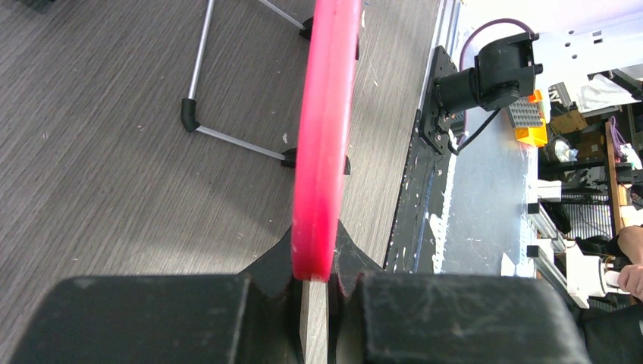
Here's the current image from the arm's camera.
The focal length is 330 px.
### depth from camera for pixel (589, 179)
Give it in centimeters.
around 307.7 centimeters

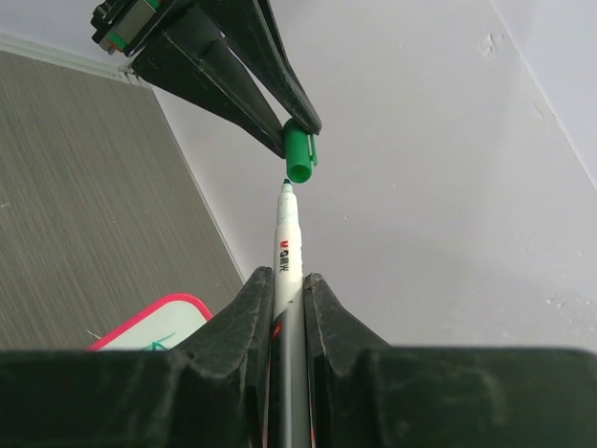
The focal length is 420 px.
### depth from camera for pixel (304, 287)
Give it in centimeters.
around 12.3 centimeters

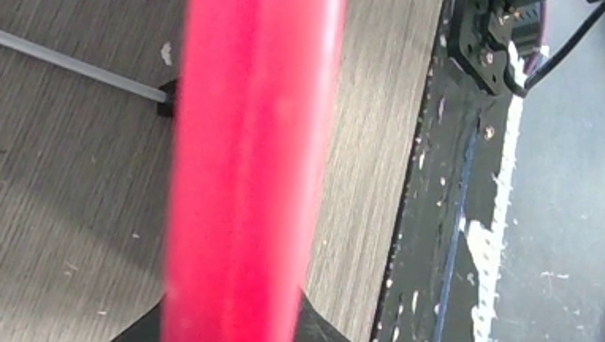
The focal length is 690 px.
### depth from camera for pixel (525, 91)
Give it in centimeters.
around 58.2 centimeters

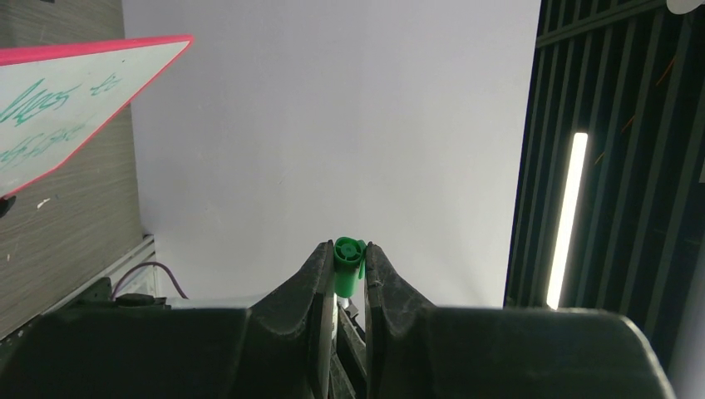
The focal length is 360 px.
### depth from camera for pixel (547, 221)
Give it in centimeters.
around 265.7 centimeters

